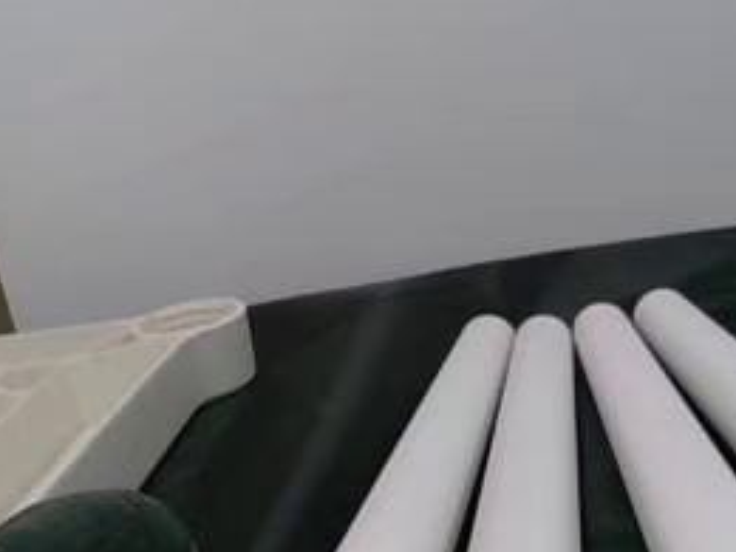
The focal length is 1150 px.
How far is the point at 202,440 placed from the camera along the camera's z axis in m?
0.489

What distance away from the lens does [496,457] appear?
1.187 feet

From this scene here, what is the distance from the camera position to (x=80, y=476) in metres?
0.407

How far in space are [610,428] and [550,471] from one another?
44 millimetres

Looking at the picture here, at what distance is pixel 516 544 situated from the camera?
291mm

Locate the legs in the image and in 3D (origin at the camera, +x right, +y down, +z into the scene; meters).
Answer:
(522,542), at (0.040, 0.069, 0.293)

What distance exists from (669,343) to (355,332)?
0.663 ft

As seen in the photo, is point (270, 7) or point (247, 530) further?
point (270, 7)

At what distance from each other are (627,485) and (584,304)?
245 millimetres

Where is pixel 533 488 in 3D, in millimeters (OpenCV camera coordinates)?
(48, 61, 325)

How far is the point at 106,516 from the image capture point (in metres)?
0.087

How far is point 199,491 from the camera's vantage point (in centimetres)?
43.3

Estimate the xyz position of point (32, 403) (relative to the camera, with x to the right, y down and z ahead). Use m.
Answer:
(-0.133, 0.051, 0.458)

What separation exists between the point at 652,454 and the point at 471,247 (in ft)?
1.182

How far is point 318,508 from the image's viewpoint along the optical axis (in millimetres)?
398

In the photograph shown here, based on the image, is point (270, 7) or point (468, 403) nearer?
point (468, 403)

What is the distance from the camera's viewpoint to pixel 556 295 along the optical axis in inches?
23.38
